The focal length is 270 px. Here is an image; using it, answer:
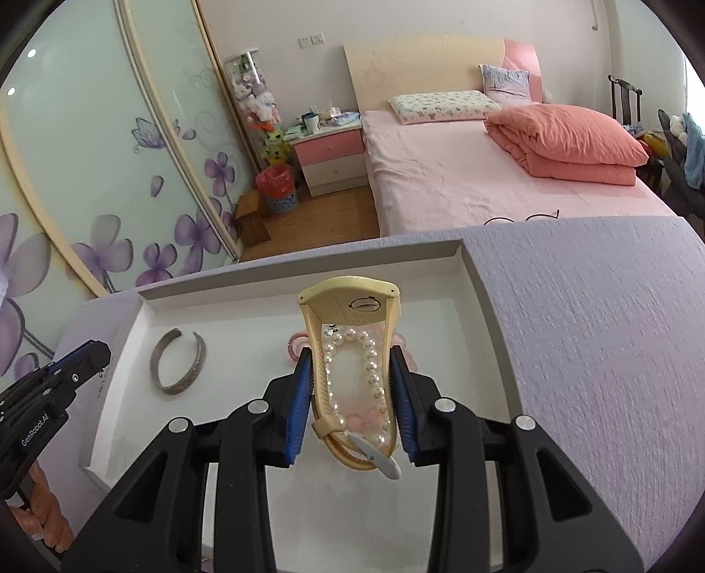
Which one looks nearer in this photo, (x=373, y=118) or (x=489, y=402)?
(x=489, y=402)

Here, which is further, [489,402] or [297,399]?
[489,402]

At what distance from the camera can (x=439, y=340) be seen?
0.168 metres

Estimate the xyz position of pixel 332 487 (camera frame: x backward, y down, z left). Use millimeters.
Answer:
(-121, 112, 10)

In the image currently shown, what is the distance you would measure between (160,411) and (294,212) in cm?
171.4

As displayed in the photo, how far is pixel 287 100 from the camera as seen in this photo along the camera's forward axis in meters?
1.582

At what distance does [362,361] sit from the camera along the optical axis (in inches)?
5.17

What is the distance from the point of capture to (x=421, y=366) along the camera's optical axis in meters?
0.159

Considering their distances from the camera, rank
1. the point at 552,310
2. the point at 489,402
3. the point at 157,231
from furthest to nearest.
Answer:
1. the point at 157,231
2. the point at 552,310
3. the point at 489,402

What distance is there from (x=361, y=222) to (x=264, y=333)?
54.09 inches

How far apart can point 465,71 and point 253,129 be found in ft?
5.123

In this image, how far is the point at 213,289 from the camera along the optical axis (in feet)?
0.744

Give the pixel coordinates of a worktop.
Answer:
[594,331]

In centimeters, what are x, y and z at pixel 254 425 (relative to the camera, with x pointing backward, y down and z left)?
(-6.6, 3.9, 2.8)

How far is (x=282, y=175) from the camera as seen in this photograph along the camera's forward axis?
159.8cm

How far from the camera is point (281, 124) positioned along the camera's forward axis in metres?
1.709

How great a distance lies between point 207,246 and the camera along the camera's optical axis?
129.9cm

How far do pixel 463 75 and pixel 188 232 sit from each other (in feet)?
6.579

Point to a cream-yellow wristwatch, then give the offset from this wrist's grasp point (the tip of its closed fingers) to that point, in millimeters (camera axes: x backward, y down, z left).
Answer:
[350, 303], offset (7, -29, 2)
